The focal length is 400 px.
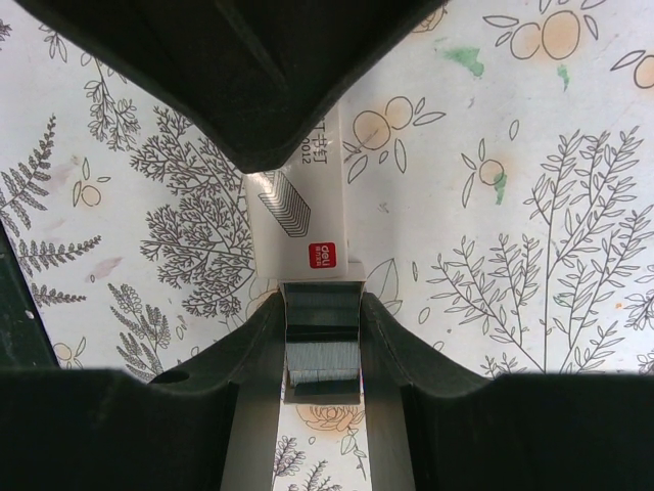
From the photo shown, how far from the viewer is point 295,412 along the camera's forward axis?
6.84 inches

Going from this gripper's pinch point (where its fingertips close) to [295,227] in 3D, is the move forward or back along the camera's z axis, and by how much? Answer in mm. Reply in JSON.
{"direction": "back", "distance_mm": 22}

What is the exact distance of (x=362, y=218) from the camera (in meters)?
0.140

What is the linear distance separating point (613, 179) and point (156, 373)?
0.616 ft

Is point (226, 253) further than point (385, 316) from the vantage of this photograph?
Yes

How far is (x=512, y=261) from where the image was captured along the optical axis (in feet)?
0.468

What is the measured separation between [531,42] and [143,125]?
0.125 metres

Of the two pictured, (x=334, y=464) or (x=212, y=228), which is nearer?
(x=212, y=228)

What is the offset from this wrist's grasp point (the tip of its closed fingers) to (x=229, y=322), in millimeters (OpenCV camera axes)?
(-37, 10, 10)

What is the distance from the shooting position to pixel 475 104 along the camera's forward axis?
12.5 centimetres

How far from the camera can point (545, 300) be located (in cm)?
14.7

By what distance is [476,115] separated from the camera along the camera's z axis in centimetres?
12.6

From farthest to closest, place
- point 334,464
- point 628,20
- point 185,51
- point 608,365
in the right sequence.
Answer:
1. point 334,464
2. point 608,365
3. point 628,20
4. point 185,51

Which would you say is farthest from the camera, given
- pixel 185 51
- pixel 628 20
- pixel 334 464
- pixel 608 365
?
pixel 334 464

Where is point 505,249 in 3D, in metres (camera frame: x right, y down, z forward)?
(0.063, 0.000, 0.141)

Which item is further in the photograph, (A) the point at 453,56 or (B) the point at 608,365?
(B) the point at 608,365

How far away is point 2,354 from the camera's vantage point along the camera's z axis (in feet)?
0.576

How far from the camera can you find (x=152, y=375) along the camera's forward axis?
171 millimetres

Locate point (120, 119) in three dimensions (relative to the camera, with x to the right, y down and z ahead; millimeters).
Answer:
(-69, -44, 133)

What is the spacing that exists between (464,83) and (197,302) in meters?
0.122

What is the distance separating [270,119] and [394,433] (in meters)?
0.070

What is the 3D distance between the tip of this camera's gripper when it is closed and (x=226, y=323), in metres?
0.041

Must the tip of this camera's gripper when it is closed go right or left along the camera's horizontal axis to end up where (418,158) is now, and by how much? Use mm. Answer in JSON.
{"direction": "right", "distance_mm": 31}

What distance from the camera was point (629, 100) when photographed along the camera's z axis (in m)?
0.122

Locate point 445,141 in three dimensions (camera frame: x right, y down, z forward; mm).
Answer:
(38, -35, 130)

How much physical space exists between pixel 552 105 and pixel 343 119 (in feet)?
0.213
